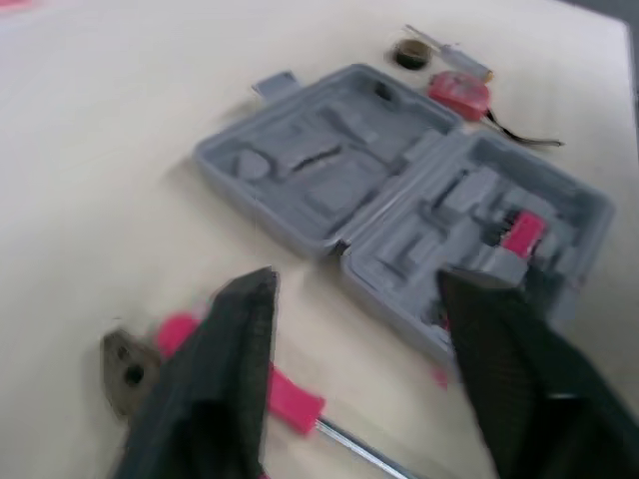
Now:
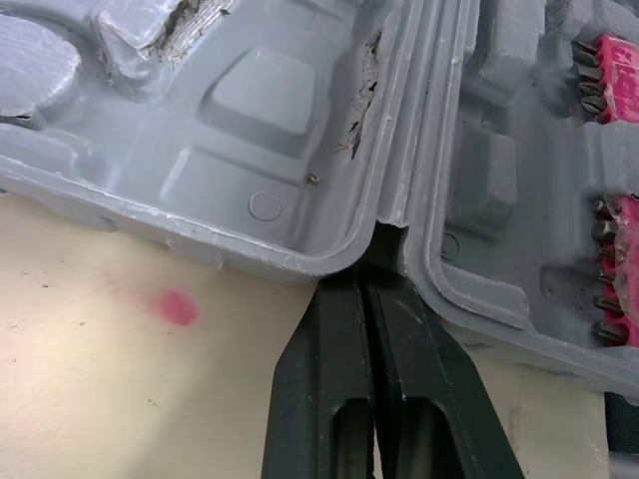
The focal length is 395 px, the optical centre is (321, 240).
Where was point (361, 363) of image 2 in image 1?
on the gripper
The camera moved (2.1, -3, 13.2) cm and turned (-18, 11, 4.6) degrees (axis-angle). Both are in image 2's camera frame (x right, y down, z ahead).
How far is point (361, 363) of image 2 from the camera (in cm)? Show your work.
In image 1: it moves with the camera, so can't triangulate
Depth ≈ 6.0 cm
